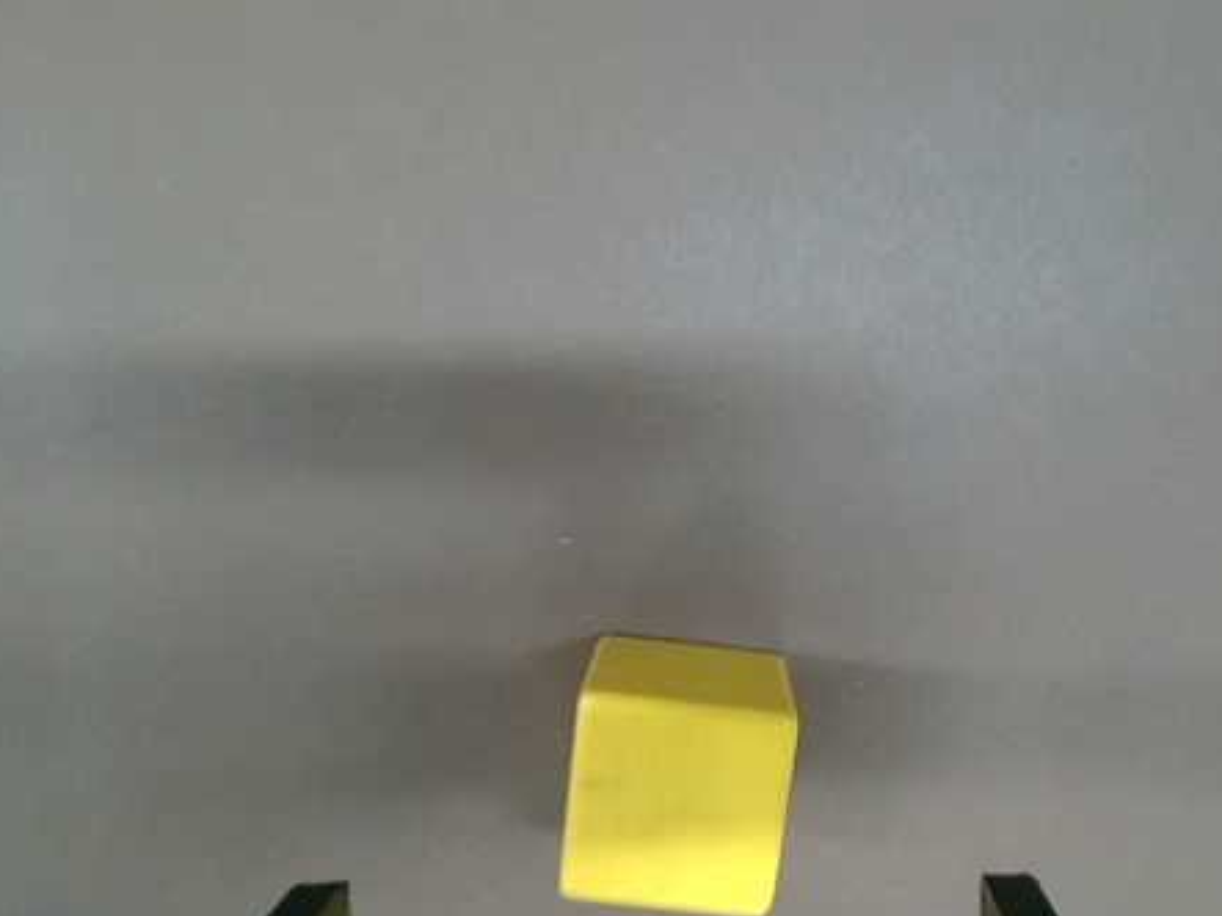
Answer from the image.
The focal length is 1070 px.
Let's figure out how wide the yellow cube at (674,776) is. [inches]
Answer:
2.0 in wide.
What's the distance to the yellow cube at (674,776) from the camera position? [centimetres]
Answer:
About 23.8 cm.
